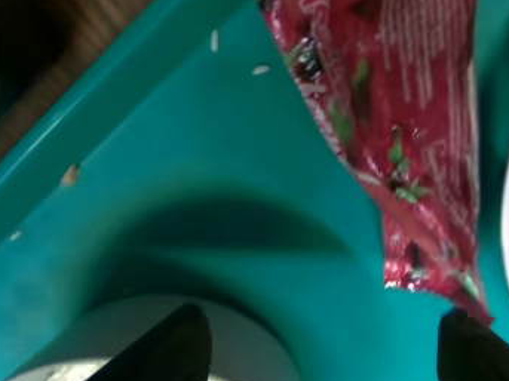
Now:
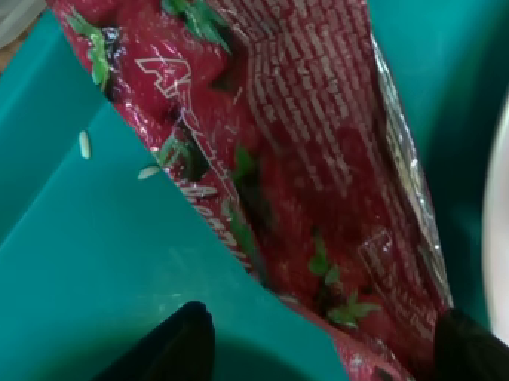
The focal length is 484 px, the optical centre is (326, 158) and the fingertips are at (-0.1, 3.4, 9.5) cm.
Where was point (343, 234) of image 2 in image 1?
[415, 137]
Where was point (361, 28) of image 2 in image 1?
out of view
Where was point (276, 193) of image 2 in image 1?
[378, 98]
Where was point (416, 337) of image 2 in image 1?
[451, 221]
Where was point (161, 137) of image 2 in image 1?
[293, 42]
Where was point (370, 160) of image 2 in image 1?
[448, 84]
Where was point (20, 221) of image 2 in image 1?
[154, 94]
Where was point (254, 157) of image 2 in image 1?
[370, 69]
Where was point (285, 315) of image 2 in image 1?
[344, 194]
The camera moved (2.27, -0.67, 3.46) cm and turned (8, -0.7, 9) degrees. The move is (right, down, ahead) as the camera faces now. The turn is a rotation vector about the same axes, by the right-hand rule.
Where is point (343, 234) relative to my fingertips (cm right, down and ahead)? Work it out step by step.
Match in image 1: (415, 137)
Lens distortion: small
With the camera's turn undone = (415, 137) rotated by (-8, 0.7, -9) degrees = (422, 190)
Disparity in x = 422 - 343 = 79 px
Pixels from centre = 422 - 326 = 96 px
Depth = (focal length * move right - pixels from centre * move ahead) / disparity = (484 * 2.27 - 96 * 3.46) / 79 = (1098.68 - 332.16) / 79 = 766.52 / 79 = 9.7 cm
Right of the camera = (x - centre x) * depth / focal length = (343 - 326) * 9.7 / 484 = 0.3 cm
Down from the camera = (y - centre y) * depth / focal length = (234 - 158) * 9.7 / 484 = 1.5 cm
From the fingertips = (right, down, depth) - fingertips = (0.3, 1.5, 9.7) - (-0.1, 3.4, 9.5) = (0.4, -1.9, 0.2) cm
Between the fingers? maybe
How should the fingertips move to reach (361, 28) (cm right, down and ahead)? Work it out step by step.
Match in image 1: out of view, so can't triangulate
Estimated depth: about 7.5 cm
Right of the camera = (x - centre x) * depth / focal length = (361 - 326) * 7.5 / 484 = 0.5 cm
Down from the camera = (y - centre y) * depth / focal length = (28 - 158) * 7.5 / 484 = -2.0 cm
From the fingertips = (right, down, depth) - fingertips = (0.5, -2.0, 7.5) - (-0.1, 3.4, 9.5) = (0.6, -5.4, -2.0) cm
Between the fingers? no
